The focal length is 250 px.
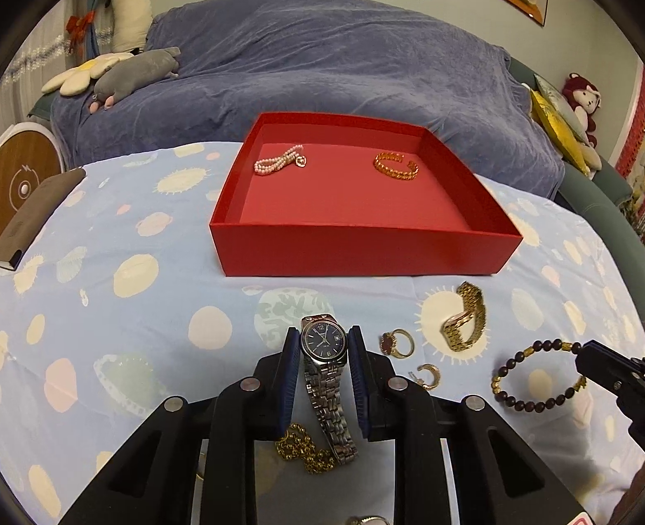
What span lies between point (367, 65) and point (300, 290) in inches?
42.72

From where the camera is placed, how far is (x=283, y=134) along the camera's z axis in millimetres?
322

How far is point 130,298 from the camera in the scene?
0.153m

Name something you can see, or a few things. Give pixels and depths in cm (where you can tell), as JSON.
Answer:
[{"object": "silver wristwatch", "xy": [325, 341], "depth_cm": 11.7}, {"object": "gold chain bangle", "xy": [397, 166]}, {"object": "pearl bracelet", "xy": [278, 161]}, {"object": "planet-print cloth", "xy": [119, 285], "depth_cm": 15.8}]

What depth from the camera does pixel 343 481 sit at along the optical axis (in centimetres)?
9.7

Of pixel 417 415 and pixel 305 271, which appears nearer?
pixel 417 415

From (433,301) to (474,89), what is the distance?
126.0 cm

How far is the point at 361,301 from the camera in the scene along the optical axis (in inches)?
6.88

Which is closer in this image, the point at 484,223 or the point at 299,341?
the point at 299,341

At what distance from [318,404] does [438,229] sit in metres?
0.130

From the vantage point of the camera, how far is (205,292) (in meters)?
0.166

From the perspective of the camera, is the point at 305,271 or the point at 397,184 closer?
the point at 305,271

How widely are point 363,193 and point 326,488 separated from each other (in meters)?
0.259

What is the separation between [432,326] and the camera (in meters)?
0.167

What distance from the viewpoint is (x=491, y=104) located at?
0.829 metres

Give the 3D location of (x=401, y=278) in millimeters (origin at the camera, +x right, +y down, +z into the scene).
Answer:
(62, 12, 192)

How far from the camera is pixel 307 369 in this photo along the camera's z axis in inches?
4.78

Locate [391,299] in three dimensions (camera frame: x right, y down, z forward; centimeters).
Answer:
(5.0, 2.6, 17.9)
